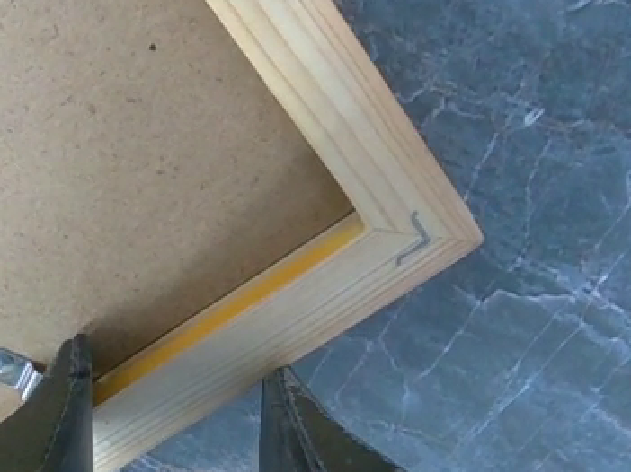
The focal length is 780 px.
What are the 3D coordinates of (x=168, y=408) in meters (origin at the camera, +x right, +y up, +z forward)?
(-0.030, -0.035, 0.151)

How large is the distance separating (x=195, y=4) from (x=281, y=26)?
17mm

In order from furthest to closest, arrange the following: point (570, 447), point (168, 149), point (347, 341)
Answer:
1. point (570, 447)
2. point (347, 341)
3. point (168, 149)

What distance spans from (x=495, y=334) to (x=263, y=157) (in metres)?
0.07

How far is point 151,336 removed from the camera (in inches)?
6.16

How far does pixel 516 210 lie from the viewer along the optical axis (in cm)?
15.8

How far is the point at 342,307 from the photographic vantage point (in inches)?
5.72

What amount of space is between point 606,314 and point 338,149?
3.00 inches

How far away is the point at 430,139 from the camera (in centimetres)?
14.9

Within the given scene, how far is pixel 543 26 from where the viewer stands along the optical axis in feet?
0.47

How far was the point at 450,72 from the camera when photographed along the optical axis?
0.14 meters

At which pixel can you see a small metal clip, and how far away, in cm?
[11,368], 15.4 cm

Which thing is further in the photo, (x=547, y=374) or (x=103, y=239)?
(x=547, y=374)

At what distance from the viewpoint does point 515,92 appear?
14.7 cm

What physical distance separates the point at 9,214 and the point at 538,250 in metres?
0.10

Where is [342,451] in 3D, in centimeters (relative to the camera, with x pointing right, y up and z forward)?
(0.3, -2.6, 9.5)

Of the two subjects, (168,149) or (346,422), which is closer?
(168,149)

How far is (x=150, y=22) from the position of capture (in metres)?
0.13
